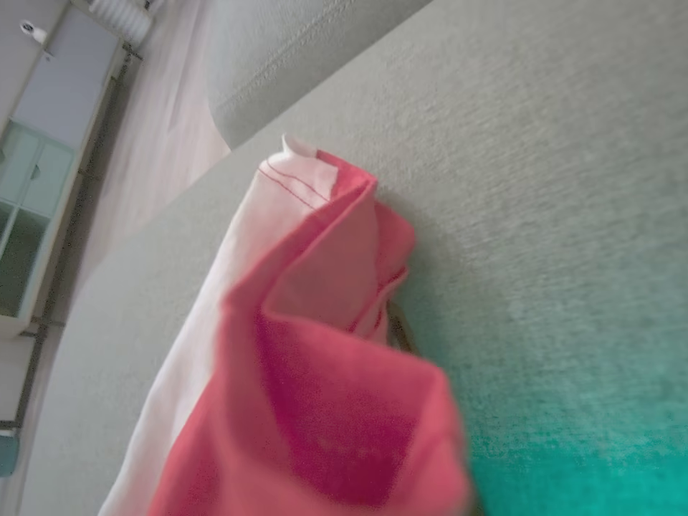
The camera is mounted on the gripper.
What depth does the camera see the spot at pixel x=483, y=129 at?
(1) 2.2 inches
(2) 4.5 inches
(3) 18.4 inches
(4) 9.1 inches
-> 2
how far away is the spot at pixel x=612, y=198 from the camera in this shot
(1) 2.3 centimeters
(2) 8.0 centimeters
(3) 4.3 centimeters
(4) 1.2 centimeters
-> 2
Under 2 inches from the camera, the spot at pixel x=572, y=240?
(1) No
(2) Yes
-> 1
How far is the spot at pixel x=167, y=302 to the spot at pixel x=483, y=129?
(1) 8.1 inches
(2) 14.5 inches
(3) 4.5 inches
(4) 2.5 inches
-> 1
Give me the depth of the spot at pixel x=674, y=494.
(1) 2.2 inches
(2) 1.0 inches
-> 1
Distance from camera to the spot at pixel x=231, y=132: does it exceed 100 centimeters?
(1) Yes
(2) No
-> 2
